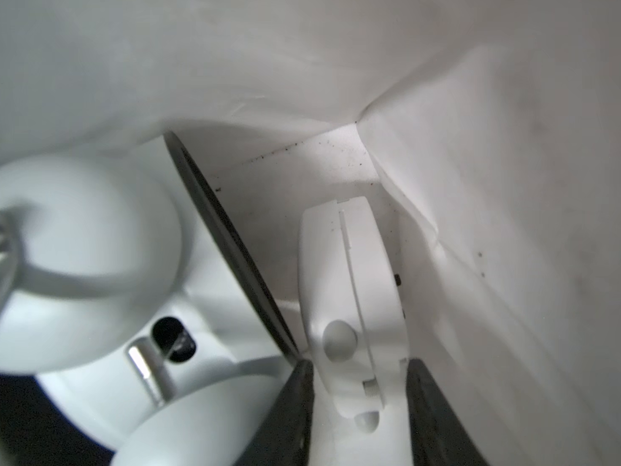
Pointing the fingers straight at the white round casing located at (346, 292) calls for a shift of 0.003 metres to the left and 0.008 metres up.
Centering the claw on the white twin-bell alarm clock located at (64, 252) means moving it 0.069 metres to the left and 0.050 metres up.
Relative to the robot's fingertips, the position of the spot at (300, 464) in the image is lower.
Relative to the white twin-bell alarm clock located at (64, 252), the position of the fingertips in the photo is lower.
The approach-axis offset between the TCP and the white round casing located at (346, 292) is 0.029 metres.
